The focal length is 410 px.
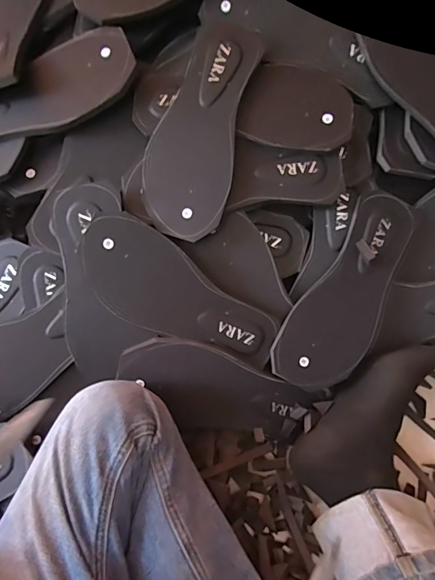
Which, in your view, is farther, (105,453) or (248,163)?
(248,163)

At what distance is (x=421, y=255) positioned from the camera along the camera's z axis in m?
0.51

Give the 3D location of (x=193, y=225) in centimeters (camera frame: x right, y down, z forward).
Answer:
(-2.7, -7.2, 46.3)

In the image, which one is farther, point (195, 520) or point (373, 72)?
point (373, 72)

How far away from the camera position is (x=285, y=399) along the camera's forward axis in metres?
0.49

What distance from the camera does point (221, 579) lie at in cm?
39.4

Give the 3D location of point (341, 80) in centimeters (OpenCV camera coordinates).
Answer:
(14.6, -24.8, 48.7)

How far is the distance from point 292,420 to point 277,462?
0.06 metres

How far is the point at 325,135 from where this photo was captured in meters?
0.47

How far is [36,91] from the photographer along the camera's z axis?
0.47 meters

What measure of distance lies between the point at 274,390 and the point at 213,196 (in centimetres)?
23.4

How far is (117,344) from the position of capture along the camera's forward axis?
1.536 feet

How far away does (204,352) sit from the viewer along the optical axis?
47.8 cm

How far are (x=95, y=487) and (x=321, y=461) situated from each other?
237mm

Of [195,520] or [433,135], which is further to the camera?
[433,135]

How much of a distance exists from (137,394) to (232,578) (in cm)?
20.0

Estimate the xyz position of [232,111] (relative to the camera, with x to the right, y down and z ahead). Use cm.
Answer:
(1.7, -20.1, 46.4)

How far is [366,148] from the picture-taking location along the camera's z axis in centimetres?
49.6

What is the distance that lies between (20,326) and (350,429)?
393mm

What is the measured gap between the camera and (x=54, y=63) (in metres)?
0.47

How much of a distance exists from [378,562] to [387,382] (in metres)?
0.18
